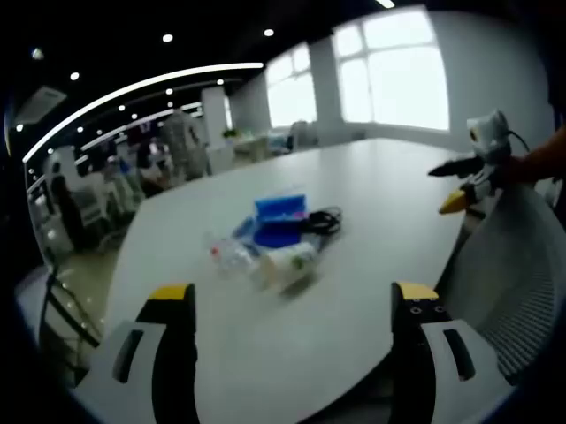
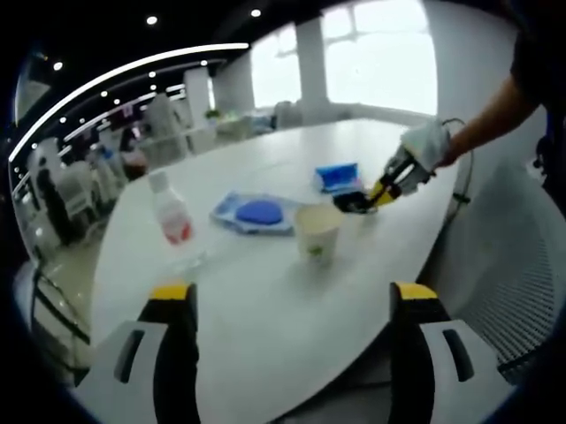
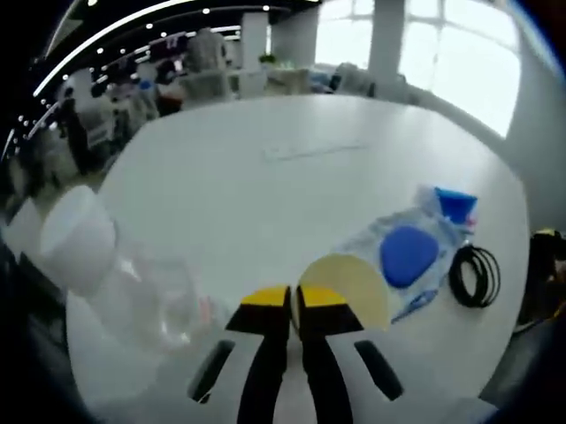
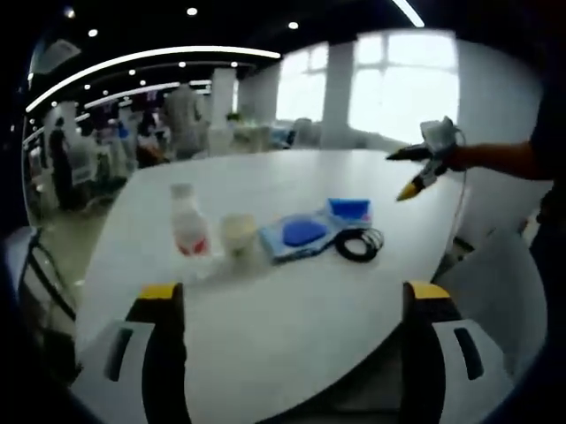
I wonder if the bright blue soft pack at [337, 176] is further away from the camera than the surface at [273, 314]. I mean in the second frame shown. yes
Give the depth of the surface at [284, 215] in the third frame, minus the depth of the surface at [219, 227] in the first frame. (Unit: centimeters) -25.0 cm
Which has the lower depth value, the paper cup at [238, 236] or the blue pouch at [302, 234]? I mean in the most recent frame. the paper cup
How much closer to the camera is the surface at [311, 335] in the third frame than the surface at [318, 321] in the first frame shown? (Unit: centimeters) 16.8 cm
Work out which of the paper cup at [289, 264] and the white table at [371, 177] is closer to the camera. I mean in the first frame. the paper cup
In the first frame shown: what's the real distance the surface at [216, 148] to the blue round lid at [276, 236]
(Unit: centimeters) about 301.3 cm
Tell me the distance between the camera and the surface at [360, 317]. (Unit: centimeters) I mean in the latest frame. about 24.9 cm
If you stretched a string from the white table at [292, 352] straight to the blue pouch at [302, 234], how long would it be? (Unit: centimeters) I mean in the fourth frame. about 26.6 cm
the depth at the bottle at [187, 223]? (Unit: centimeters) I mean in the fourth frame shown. about 24.2 cm
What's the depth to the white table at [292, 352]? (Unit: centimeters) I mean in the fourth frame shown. about 19.7 cm
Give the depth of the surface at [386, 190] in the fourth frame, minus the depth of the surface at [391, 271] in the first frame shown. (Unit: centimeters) 48.2 cm
